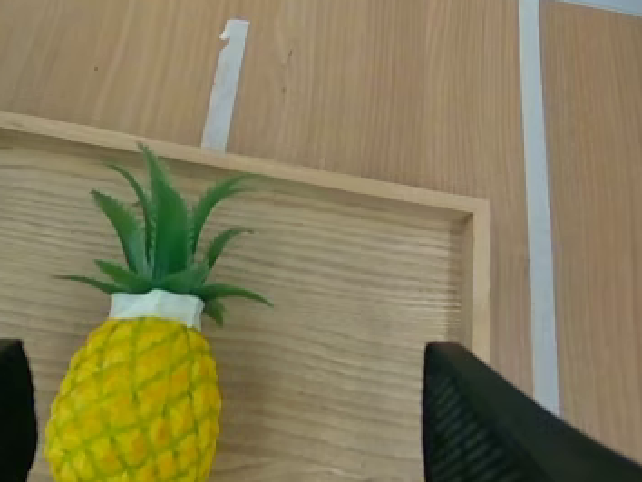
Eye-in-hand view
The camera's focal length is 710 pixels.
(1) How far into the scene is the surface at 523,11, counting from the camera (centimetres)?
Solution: 40.4 cm
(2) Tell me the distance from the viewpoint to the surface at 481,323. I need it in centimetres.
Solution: 30.4 cm
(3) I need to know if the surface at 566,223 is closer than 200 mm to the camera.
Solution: nope
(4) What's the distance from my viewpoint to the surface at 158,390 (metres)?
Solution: 0.233 m
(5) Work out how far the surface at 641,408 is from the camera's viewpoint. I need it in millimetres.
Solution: 329 mm
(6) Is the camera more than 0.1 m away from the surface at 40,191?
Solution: yep
